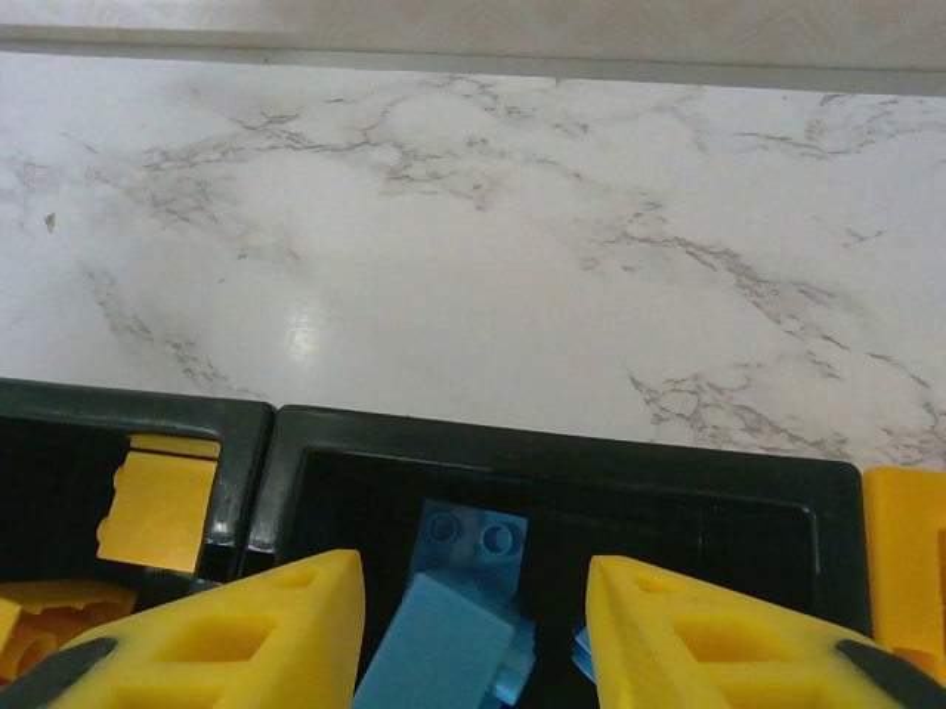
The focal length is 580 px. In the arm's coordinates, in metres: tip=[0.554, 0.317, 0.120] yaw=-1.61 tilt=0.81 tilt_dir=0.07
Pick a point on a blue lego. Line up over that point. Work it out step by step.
Blue lego: pixel (470, 539)
Where the gripper would land: (508, 585)
Error right in the image ≈ -0.010 m
Error up in the image ≈ 0.012 m
Image right, in the arm's axes = (cos(yaw), sin(yaw)) = (cos(-1.61), sin(-1.61)) = (-0.039, -0.999)
Image up, in the arm's axes = (-sin(yaw), cos(yaw)) = (0.999, -0.039)
Move = error right * image right + error up * image up = -0.010 * (-0.039, -0.999) + 0.012 * (0.999, -0.039) = (0.012, 0.010) m
Target = tip + move = (0.554, 0.317) + (0.012, 0.010) = (0.566, 0.327) m
Distance to move = sqrt(0.012^2 + 0.010^2) = 0.016 m
Lined up already (within 0.02 m)? 0.016 < 0.02, so yes
